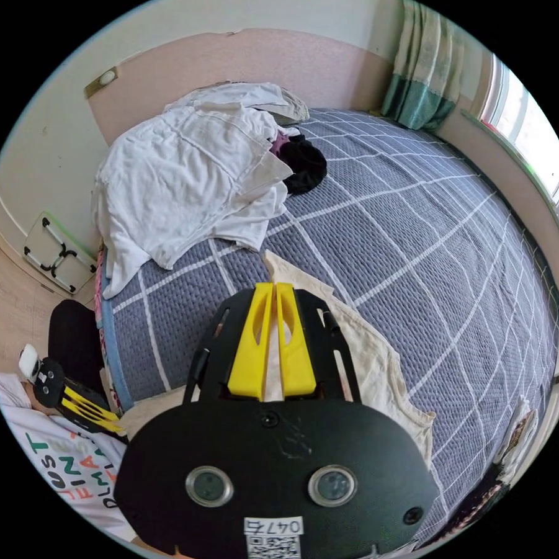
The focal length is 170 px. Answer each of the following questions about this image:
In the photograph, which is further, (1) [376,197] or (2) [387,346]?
(1) [376,197]

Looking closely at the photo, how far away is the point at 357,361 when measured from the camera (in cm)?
22.9

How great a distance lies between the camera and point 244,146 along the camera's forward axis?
0.935ft

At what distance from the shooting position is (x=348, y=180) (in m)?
0.39

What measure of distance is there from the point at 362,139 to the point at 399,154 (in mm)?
171

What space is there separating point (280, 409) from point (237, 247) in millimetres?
285

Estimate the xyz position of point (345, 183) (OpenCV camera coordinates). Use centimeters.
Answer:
(16.6, -24.2, 38.5)

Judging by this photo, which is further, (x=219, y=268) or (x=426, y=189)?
(x=426, y=189)

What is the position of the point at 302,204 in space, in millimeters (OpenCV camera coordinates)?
(48, -158, 347)

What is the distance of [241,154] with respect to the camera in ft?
0.95

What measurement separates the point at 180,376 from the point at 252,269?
0.21m

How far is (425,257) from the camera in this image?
0.30 m

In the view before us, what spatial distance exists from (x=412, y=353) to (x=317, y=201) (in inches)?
13.89

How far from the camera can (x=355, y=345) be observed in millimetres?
239

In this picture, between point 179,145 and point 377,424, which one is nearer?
point 377,424

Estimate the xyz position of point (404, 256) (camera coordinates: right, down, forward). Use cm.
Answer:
(25.5, -4.9, 30.1)

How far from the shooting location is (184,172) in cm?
26.7

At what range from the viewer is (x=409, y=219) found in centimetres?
34.6

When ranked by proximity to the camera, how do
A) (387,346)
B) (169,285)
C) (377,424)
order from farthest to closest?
1. (169,285)
2. (387,346)
3. (377,424)

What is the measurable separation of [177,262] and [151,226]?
92mm

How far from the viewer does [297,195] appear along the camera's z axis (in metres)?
0.36

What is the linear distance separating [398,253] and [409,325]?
0.14m

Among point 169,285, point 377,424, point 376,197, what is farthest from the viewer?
point 376,197
